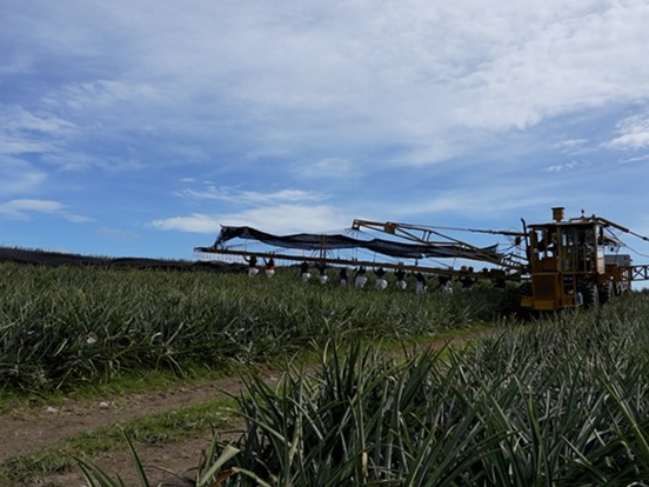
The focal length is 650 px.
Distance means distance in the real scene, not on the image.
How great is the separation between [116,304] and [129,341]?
0.71m

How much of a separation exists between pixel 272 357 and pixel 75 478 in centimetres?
463

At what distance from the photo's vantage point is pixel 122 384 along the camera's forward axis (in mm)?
6989

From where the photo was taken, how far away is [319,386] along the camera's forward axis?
3.27 m

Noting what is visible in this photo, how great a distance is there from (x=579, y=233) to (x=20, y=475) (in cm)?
1455

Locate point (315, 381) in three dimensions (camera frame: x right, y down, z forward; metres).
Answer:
(-0.04, 0.68, 3.24)

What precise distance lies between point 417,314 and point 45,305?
23.7ft

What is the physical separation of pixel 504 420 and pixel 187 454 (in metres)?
3.07

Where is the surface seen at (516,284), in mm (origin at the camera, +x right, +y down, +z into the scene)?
(6442, 1362, 21766)

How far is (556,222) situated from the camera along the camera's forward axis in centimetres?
1604

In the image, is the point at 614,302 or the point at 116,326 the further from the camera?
the point at 614,302

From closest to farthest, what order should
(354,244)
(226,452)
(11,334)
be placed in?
(226,452)
(11,334)
(354,244)

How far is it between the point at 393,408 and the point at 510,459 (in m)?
0.65

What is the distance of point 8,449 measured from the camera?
4.93 m

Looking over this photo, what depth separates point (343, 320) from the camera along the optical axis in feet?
35.2

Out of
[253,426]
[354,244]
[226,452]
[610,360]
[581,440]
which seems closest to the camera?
[226,452]

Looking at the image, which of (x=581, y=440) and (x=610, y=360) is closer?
(x=581, y=440)

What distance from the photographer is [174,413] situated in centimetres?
583

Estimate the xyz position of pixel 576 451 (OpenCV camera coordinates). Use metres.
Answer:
(0.74, 0.61, 1.90)

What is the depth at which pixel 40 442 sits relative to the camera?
16.9 feet

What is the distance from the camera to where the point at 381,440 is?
2.30 metres

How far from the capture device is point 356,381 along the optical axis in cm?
306

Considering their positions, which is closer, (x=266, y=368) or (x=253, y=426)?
(x=253, y=426)
